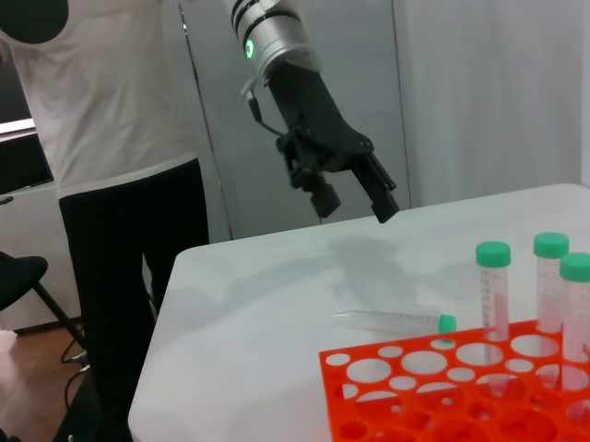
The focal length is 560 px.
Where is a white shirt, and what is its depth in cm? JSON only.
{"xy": [103, 96], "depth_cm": 107.6}
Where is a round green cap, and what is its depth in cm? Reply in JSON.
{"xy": [492, 253], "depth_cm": 36.0}
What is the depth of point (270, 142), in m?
2.13
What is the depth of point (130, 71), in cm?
109.1
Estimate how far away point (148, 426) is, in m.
0.43
